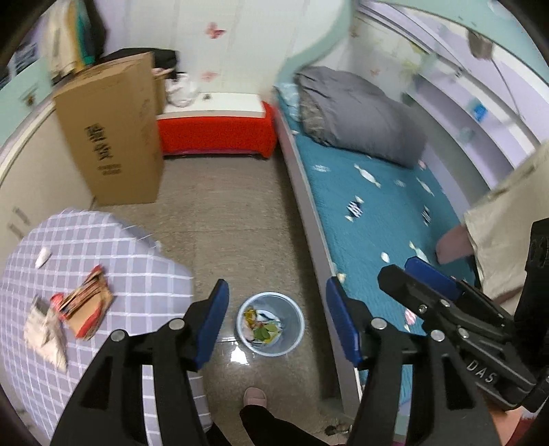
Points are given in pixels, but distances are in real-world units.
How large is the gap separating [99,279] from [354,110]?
121.8 cm

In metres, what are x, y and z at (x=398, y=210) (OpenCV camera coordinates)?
(0.629, -0.098, 0.951)

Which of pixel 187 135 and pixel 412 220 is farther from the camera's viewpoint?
pixel 187 135

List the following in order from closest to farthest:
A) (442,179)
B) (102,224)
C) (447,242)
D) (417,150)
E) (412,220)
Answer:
(102,224)
(447,242)
(412,220)
(417,150)
(442,179)

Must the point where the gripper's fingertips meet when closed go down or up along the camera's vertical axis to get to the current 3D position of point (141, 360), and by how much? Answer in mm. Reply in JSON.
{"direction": "down", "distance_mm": 17}

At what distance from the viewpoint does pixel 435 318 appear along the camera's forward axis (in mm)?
79

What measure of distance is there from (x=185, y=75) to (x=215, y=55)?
25.0 cm

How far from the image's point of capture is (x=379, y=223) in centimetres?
86.0

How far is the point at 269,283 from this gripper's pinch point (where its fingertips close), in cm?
95.9

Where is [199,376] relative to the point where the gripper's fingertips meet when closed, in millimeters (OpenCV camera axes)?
(-113, 182, 109)

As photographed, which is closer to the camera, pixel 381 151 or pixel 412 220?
pixel 412 220

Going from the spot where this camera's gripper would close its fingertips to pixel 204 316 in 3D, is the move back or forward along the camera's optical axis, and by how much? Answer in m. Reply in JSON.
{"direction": "back", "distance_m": 0.050}

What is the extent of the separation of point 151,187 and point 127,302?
99.4 cm

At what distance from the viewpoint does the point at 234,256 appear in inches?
43.08

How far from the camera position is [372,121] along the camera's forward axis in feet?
3.122

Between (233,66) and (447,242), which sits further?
(233,66)

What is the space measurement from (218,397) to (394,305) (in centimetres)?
85.1

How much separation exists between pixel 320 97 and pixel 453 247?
1.006m

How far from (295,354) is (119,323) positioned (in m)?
0.865

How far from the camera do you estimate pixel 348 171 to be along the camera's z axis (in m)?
1.006

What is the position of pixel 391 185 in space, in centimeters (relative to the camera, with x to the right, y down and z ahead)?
(64.9, -24.4, 104.4)

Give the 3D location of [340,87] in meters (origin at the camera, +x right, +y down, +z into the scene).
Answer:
(0.399, -0.883, 1.053)

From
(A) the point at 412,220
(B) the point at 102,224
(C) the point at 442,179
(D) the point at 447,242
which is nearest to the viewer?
(B) the point at 102,224

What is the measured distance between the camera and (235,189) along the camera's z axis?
1.329m

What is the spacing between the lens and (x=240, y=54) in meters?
1.037

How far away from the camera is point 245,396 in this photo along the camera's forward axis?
715 mm

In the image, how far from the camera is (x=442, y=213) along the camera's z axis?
1.067 m
